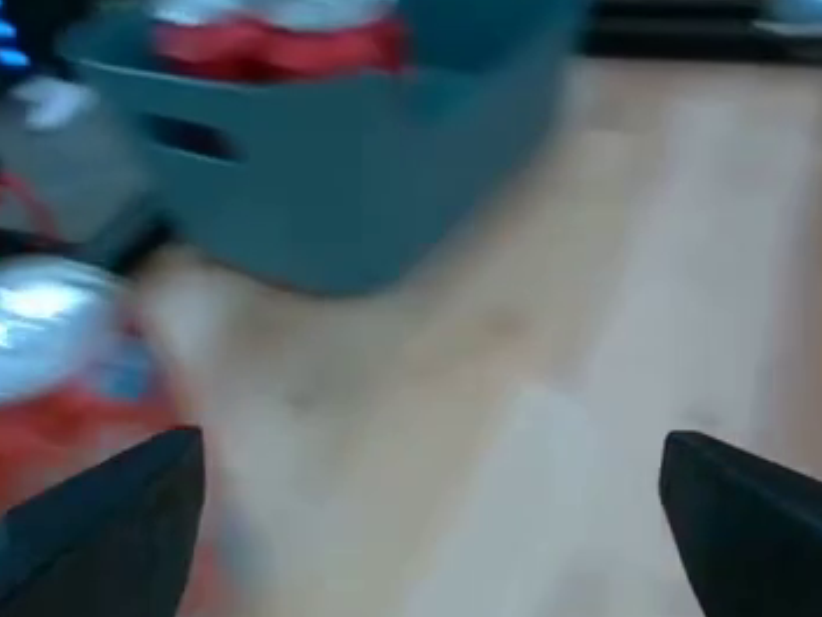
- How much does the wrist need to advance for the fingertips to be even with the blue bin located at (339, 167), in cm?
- approximately 22.8 centimeters
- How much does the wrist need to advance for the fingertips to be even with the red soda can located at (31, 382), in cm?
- approximately 6.4 centimeters
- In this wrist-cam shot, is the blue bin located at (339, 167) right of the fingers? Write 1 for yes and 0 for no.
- 0
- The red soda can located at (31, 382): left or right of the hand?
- left
